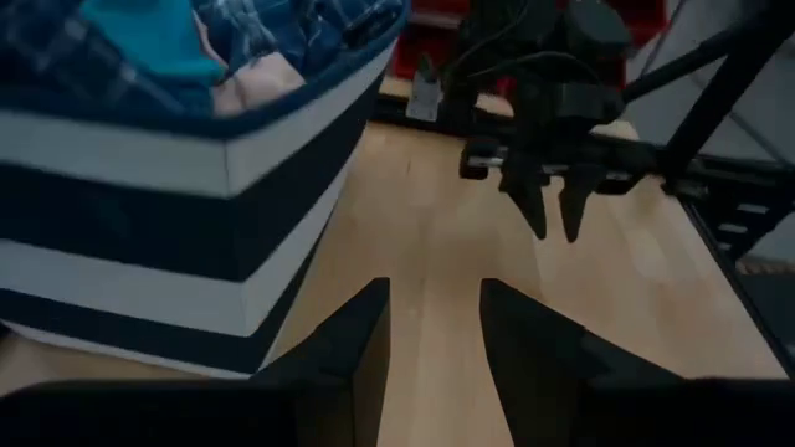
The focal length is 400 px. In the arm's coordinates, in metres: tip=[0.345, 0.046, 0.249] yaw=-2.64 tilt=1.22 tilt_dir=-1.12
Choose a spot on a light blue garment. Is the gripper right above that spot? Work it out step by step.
Light blue garment: at (147, 26)
Where the gripper would land: below the image
Gap right in the image ≈ -0.183 m
Gap up in the image ≈ 0.225 m
Image right, in the arm's axes = (cos(yaw), sin(yaw)) = (cos(-2.64), sin(-2.64)) = (-0.877, -0.481)
Image up, in the arm's axes = (-sin(yaw), cos(yaw)) = (0.481, -0.877)
Move = gap right * image right + gap up * image up = -0.183 * (-0.877, -0.481) + 0.225 * (0.481, -0.877) = (0.269, -0.109) m
New position = tip + move = (0.345, 0.046) + (0.269, -0.109) = (0.614, -0.063) m
Length of the move = sqrt(0.269^2 + (-0.109)^2) = 0.290 m
Lined up (within 0.02 m)? 0.290 >= 0.02, so no
